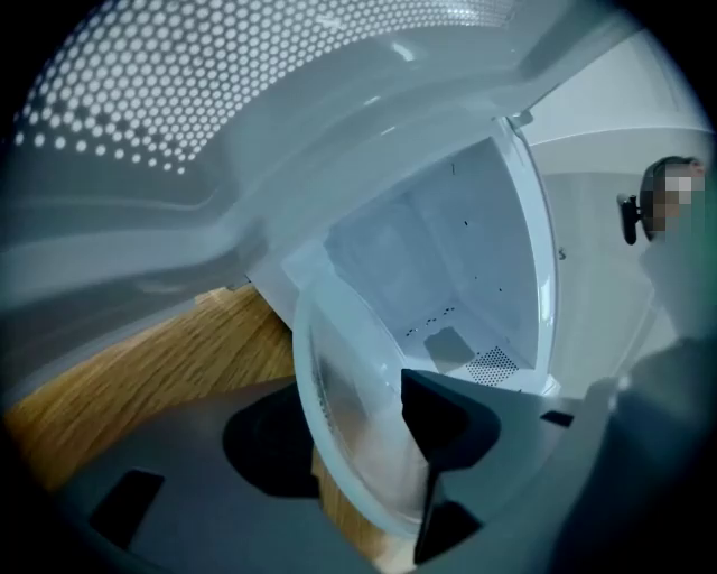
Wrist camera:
Measured from the camera, the farther of the surface at 445,178 and the surface at 252,379 is the surface at 445,178.
The distance from the camera to the surface at 298,264 is twelve centimetres.
The camera is separated from the surface at 305,225 by nine centimetres.
Of the surface at 421,218 and the surface at 444,218, the one with the larger depth is the surface at 421,218.
The depth at the surface at 454,230 is twenty-five centimetres.
